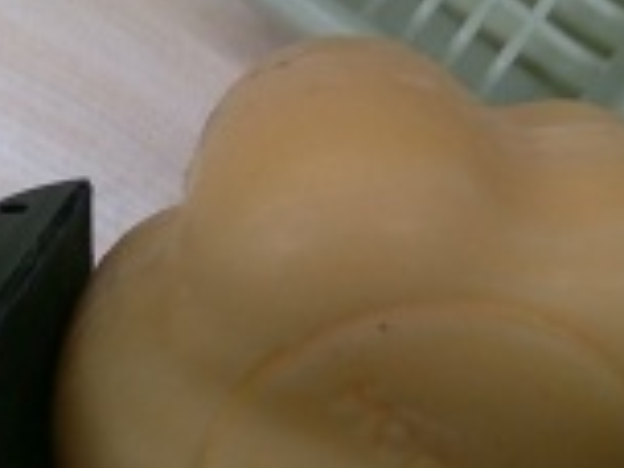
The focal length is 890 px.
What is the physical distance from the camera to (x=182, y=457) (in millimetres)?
75

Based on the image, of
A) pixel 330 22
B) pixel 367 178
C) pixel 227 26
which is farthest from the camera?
pixel 227 26

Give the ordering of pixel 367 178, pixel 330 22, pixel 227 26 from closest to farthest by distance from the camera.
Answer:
pixel 367 178 < pixel 330 22 < pixel 227 26

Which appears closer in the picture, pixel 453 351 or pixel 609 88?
pixel 453 351

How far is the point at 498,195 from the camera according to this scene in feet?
0.23

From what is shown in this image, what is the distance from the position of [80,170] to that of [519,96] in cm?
9.3

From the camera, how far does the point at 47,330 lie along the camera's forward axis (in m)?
0.08

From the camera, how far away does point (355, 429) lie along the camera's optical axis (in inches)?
2.84

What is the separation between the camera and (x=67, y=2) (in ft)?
0.60

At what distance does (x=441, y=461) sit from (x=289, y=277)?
21 mm

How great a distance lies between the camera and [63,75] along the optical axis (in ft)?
0.61

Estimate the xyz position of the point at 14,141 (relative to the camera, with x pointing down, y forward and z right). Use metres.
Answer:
(-0.020, 0.188, -0.064)

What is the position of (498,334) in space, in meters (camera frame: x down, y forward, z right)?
(0.008, 0.069, 0.014)

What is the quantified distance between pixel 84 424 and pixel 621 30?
5.40 inches

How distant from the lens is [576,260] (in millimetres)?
70

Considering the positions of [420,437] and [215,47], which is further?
[215,47]

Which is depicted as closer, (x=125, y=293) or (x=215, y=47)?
(x=125, y=293)

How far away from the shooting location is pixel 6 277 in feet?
0.25

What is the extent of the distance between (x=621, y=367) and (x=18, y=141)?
149 millimetres

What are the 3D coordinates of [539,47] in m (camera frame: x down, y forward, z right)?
(-0.037, 0.177, 0.045)

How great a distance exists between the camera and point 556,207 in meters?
0.07
